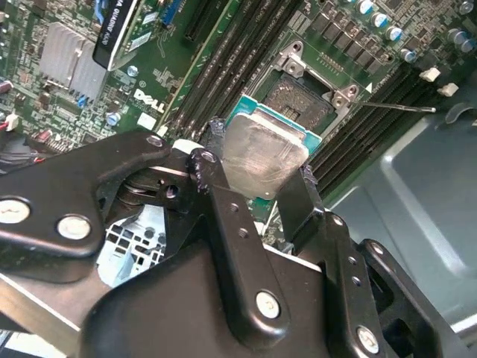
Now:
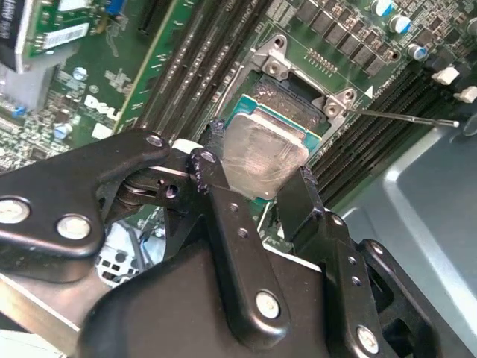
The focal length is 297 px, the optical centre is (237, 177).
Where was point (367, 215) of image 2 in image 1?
[367, 193]
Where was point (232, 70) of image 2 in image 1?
[258, 69]
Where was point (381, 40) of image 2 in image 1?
[379, 46]
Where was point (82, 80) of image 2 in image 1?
[133, 76]
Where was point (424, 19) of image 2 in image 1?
[413, 29]
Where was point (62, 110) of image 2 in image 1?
[115, 101]
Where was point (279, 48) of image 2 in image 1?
[297, 52]
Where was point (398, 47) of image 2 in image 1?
[392, 51]
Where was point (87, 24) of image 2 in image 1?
[150, 33]
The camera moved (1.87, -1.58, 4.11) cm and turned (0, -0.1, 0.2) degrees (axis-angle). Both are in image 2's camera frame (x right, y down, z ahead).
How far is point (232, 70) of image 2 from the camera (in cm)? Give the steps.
In image 1: (258, 69)
Lens distortion: small
With the camera's turn undone = (258, 69) rotated by (0, 0.1, -0.2) degrees = (258, 69)
Shift in x = 258 - 232 = 26 px
Pixels from centre = 258 - 237 = 21 px
Depth = (focal length · move right - pixels from centre · move ahead) / shift = (297 · 1.87 - 21 · 4.11) / 26 = (555.39 - 86.31) / 26 = 469.08 / 26 = 18.0 cm
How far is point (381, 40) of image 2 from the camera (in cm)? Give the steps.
In image 1: (379, 46)
Lens distortion: small
With the camera's turn undone = (379, 46) rotated by (0, 0.1, -0.2) degrees = (379, 45)
Shift in y = 45 - 40 = 5 px, too small to triangulate
Depth by eye ≈ 16.8 cm
